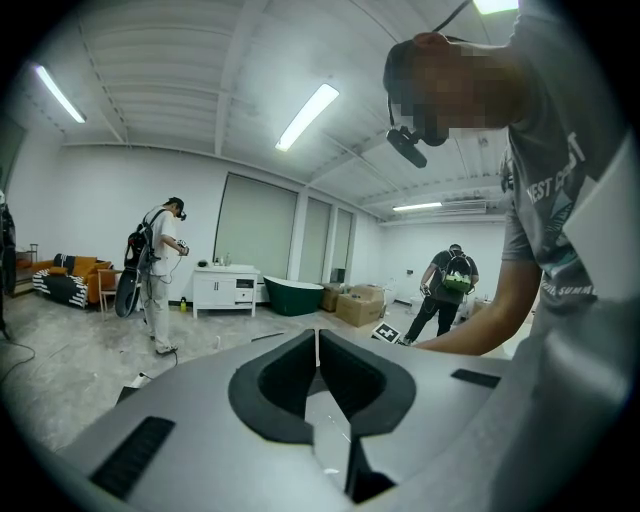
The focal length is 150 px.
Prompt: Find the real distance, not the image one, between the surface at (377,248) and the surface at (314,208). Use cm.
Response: 266.2 cm

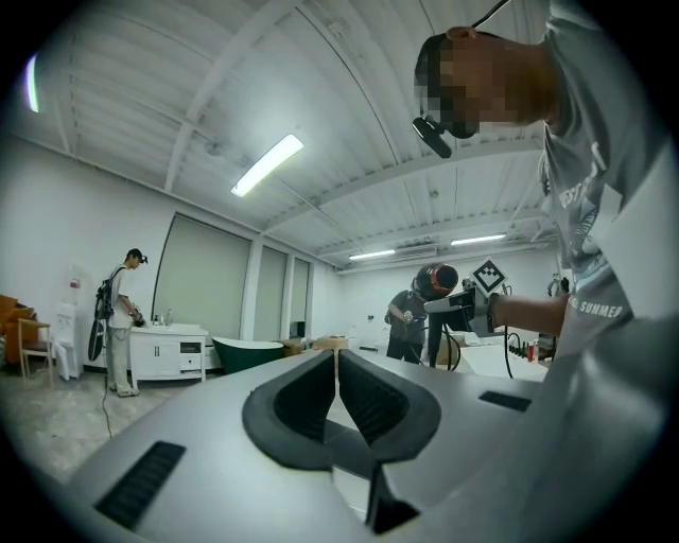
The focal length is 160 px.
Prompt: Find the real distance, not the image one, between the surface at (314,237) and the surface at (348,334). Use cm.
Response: 300.9 cm

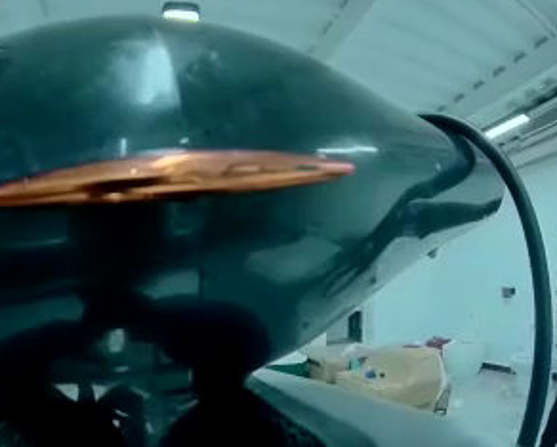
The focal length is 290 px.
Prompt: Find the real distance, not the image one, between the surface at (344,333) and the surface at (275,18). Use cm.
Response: 388.9 cm

